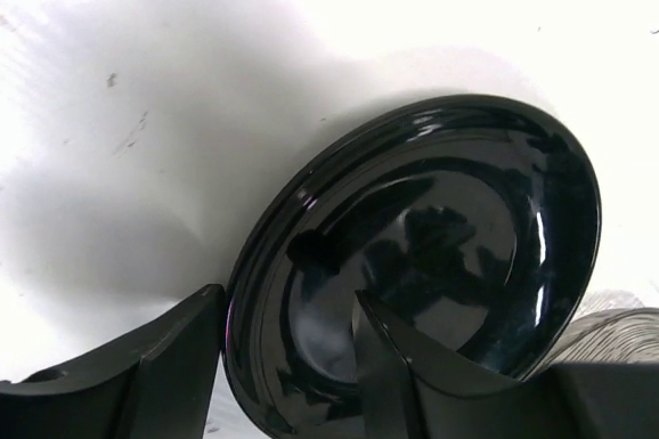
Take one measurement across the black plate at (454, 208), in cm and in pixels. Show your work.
Physical span ≈ 15.4 cm
Edge pixels: (224, 361), (593, 174)
Apparent span = √((593 − 224)² + (361 − 174)²) = 414 px
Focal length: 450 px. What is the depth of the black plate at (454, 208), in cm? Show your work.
Distance = focal length × physical span / apparent span = 450 × 15.4 / 414 = 16.7 cm
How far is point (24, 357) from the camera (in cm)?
13.8
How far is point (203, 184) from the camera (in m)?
0.131
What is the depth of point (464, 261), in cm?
17.3
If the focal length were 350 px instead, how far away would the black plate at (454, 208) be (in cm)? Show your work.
Distance = focal length × physical span / apparent span = 350 × 15.4 / 414 = 13.0 cm
